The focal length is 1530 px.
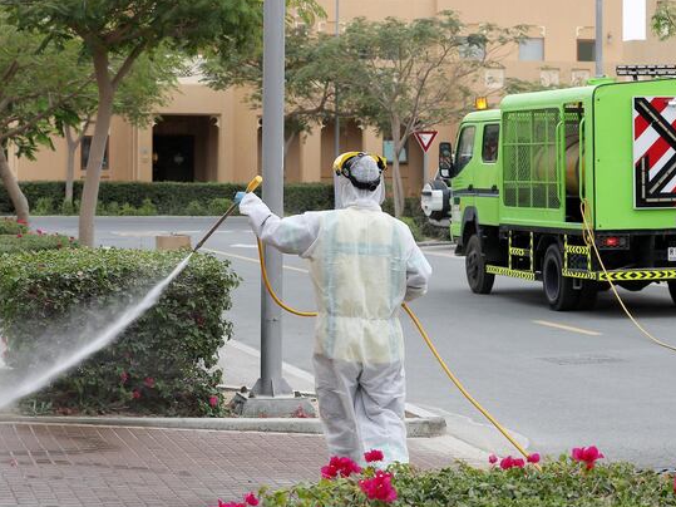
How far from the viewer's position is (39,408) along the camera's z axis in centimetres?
1067

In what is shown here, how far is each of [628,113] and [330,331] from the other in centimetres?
1301

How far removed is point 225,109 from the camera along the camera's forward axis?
6108cm

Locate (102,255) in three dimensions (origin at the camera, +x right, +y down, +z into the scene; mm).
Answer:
(-1743, 14, 11274)

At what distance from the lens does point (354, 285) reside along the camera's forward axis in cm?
672

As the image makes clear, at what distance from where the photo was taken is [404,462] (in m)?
6.42

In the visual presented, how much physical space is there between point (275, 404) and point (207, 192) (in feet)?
156

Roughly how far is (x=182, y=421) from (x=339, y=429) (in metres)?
3.91

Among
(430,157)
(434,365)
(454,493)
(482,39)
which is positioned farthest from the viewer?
(430,157)

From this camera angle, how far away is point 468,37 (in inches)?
1827

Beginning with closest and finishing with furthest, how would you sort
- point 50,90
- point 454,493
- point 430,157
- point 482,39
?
point 454,493 < point 50,90 < point 482,39 < point 430,157

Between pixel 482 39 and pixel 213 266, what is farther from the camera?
pixel 482 39

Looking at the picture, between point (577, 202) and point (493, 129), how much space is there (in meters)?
2.97

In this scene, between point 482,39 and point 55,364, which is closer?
point 55,364

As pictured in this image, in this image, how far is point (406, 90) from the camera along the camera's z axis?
47.0 meters

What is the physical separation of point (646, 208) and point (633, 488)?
1413 centimetres

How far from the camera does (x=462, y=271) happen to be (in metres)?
28.3

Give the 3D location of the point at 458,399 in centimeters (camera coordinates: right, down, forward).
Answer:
(100, 122, 1270)

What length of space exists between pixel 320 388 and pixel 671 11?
20132mm

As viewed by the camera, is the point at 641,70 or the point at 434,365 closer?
the point at 434,365

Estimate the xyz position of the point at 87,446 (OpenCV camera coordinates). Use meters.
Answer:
(-1.58, 1.22, 9.64)

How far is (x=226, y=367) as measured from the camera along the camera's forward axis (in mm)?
14371

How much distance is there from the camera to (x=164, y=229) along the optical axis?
162 ft
